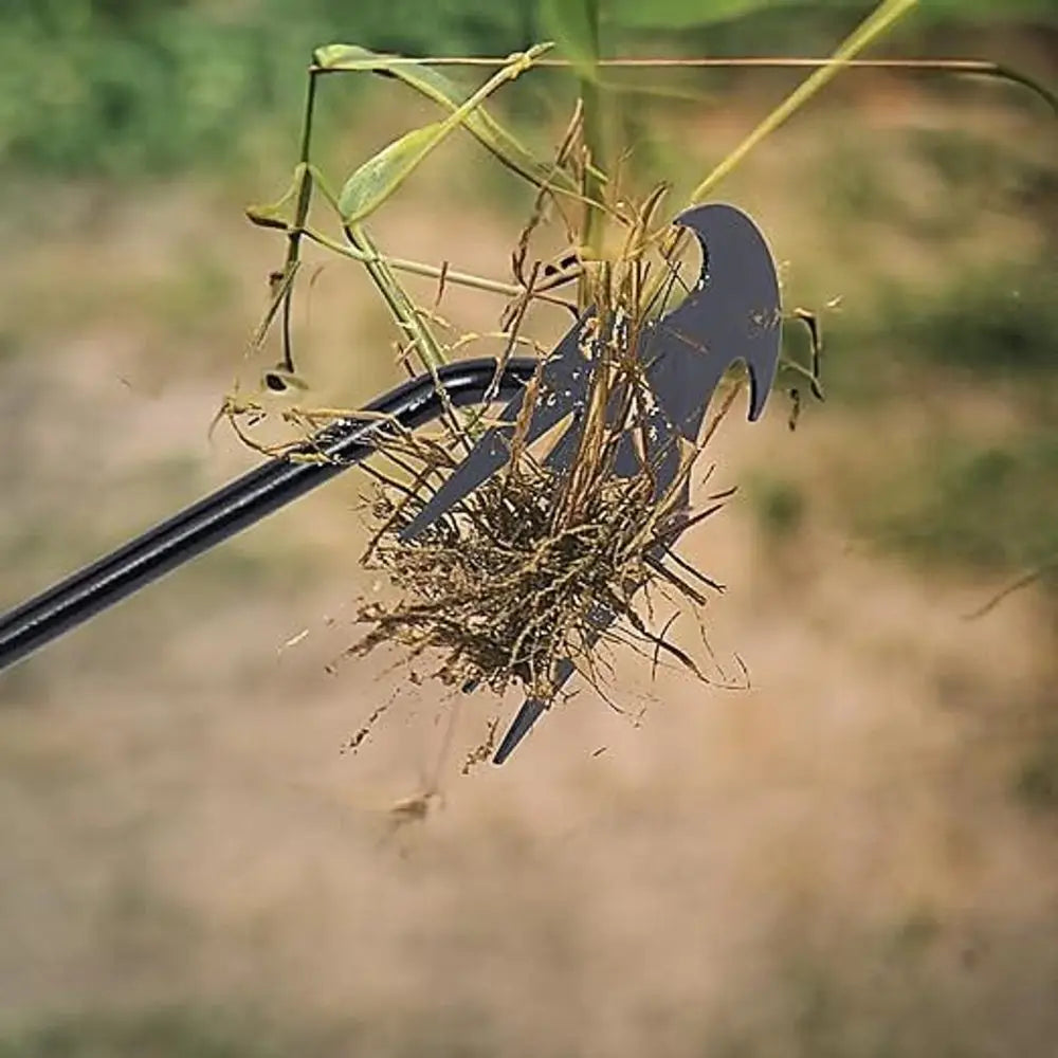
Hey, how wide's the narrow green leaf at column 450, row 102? 0.3 in
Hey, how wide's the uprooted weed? 5.5 in
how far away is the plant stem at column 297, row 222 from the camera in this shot 31.4 in
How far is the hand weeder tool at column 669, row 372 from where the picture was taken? 29.8 in
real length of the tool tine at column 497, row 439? 3.3 in
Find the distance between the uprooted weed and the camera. 30.3 in
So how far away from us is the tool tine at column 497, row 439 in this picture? 29.6 in
